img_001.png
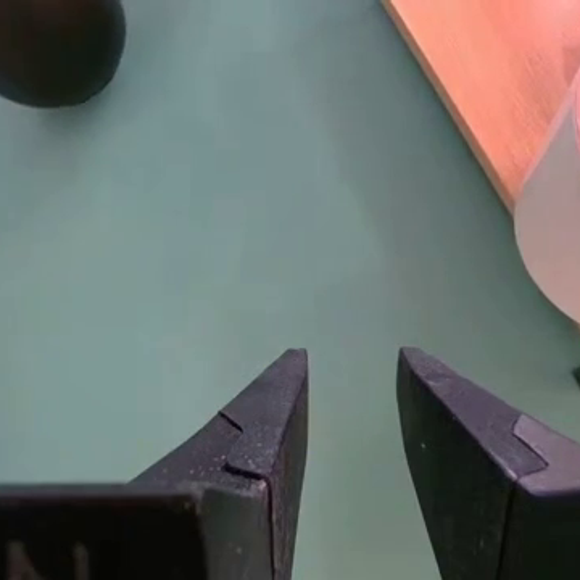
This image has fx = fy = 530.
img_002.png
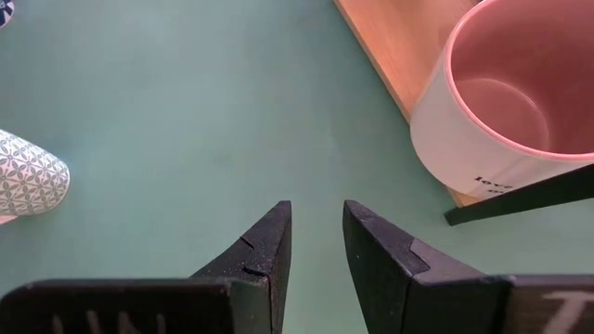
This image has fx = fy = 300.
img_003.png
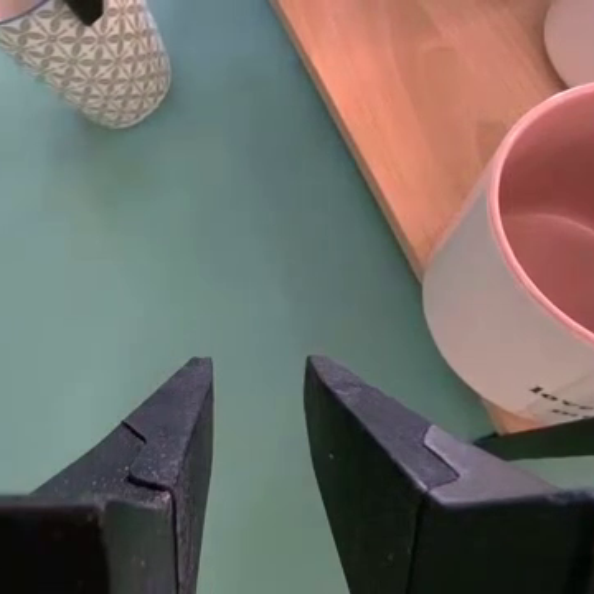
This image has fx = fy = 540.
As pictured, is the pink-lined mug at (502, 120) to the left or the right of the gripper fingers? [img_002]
right
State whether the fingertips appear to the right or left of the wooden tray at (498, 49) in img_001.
left
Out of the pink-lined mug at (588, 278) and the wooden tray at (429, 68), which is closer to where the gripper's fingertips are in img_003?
pink-lined mug
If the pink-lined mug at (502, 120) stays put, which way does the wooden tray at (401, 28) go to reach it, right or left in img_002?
right
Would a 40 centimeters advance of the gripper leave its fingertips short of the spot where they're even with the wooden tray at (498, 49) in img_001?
no
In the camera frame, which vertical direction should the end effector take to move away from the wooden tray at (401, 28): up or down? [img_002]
down
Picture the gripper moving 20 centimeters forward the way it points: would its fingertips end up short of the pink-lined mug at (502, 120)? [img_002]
no
